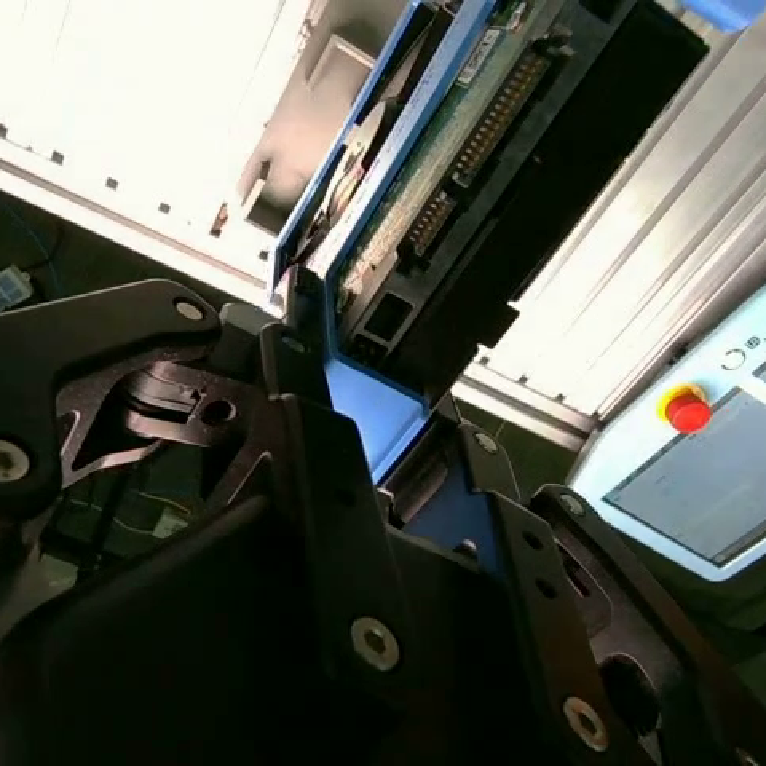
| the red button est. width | 3 centimetres |
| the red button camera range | 48 centimetres |
